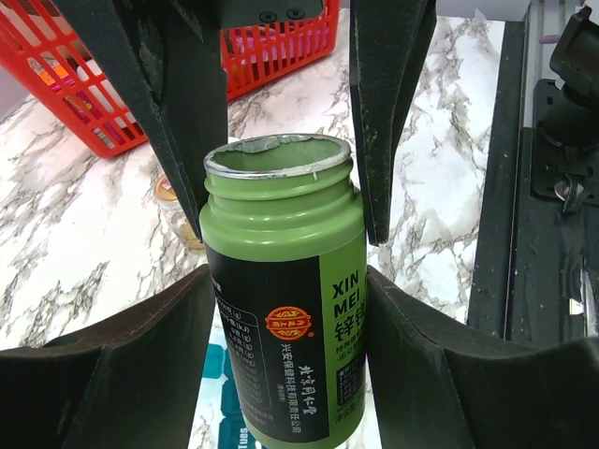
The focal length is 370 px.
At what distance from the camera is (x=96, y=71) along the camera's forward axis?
395mm

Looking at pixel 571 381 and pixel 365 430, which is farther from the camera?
pixel 365 430

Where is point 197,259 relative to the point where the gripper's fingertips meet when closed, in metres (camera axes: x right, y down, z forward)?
(-0.107, 0.014, 0.248)

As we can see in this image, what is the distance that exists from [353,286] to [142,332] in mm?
54

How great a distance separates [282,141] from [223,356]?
25.0 centimetres

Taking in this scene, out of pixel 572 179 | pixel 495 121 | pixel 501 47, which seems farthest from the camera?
pixel 501 47

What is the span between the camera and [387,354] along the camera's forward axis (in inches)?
3.76

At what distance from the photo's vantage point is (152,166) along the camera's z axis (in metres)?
0.48

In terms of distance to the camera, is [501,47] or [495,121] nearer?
[495,121]

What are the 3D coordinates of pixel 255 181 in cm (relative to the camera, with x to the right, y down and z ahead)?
(-1.1, -1.1, 8.6)

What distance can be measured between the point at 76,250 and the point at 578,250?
540 millimetres

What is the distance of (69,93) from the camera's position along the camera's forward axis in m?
0.39

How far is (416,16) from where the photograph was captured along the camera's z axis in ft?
0.24

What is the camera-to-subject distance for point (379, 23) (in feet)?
0.25

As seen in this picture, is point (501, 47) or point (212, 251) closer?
point (212, 251)

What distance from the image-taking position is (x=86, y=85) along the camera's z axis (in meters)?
0.40

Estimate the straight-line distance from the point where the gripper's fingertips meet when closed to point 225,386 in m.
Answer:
0.20

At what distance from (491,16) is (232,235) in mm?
733

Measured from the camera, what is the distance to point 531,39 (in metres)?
0.54

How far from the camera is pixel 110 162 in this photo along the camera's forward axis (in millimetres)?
491

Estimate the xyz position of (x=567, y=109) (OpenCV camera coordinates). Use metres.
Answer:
(0.286, -0.128, 0.390)

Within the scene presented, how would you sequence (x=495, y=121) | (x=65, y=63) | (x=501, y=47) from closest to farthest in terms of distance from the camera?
1. (x=65, y=63)
2. (x=495, y=121)
3. (x=501, y=47)

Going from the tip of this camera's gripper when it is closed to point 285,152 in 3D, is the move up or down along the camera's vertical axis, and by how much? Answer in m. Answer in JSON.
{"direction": "up", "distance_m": 0.043}

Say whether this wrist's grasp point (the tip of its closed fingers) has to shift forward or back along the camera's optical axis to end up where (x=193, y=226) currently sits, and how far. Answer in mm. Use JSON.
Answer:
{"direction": "back", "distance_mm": 29}

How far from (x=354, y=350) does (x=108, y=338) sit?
0.07 meters

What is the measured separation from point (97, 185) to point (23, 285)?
0.14m

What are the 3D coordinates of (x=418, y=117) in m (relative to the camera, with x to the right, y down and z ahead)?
(0.153, -0.146, 0.479)
